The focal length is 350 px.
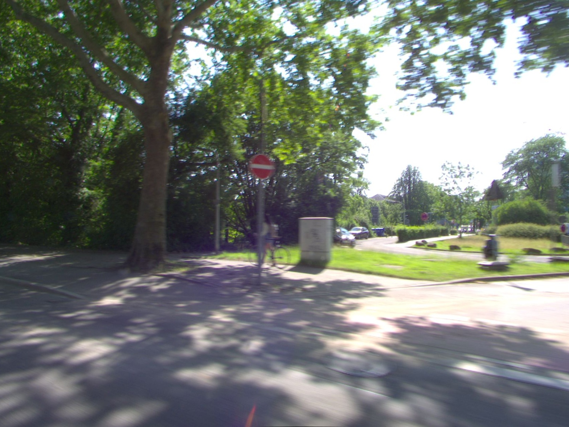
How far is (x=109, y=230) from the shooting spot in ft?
57.9

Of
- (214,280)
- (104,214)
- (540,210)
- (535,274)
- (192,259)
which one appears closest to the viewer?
(214,280)

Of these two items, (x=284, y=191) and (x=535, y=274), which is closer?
(x=535, y=274)

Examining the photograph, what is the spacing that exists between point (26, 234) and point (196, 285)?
20899mm

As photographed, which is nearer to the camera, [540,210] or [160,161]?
[160,161]

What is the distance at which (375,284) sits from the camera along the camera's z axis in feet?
28.6

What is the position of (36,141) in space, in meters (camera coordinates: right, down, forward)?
(-14.75, -4.10, 21.60)

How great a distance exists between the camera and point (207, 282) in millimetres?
8545

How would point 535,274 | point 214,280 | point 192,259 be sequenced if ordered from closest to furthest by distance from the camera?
point 214,280 < point 535,274 < point 192,259

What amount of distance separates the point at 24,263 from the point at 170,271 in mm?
6646

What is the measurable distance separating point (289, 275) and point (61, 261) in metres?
8.85

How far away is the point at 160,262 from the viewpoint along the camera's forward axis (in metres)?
10.4

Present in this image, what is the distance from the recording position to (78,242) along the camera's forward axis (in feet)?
65.7

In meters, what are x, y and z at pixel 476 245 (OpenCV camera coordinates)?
(15.73, 2.54, 27.91)

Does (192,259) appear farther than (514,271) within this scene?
Yes

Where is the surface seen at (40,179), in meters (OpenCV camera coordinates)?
(-13.67, -1.83, 20.23)

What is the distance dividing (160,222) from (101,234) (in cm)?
940

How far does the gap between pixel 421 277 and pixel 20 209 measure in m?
29.0

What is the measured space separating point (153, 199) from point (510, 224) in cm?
5077

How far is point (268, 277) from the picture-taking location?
946 cm

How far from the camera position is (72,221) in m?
21.2

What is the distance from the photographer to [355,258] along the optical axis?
39.6ft

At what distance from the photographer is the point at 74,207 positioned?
2056 cm
